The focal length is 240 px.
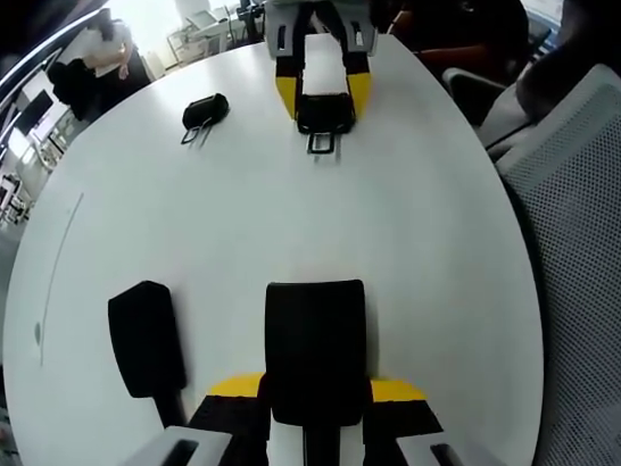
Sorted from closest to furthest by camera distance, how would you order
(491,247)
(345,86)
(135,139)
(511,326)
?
(511,326) → (491,247) → (345,86) → (135,139)

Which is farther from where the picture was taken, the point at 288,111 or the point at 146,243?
the point at 288,111

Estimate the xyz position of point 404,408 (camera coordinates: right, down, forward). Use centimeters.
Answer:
(3.3, 6.1, 6.3)

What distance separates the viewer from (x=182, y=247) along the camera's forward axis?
0.561ft

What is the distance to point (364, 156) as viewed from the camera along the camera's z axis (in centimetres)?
19.1

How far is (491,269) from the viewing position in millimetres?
132

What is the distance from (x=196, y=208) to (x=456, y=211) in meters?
0.207

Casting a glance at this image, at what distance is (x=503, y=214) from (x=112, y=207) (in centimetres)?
40.1

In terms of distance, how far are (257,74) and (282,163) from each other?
22.8cm

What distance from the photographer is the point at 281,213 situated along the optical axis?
0.566ft

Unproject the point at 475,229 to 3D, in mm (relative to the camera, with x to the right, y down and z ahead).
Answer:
(122, -7, 148)

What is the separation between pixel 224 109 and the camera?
256 millimetres

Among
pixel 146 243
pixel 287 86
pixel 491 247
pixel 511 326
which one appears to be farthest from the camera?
pixel 287 86

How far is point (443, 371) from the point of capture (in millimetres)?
108

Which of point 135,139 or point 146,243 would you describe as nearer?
point 146,243

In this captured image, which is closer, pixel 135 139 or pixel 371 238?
pixel 371 238

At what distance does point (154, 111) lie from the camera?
1.064ft

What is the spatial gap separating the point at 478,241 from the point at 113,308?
0.864ft

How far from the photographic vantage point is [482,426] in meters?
0.083

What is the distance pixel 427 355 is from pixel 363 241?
82 mm

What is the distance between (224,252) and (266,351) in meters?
0.084

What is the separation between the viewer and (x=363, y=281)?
14.1 cm

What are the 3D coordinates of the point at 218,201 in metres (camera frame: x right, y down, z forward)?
(-0.075, -0.027, 0.187)
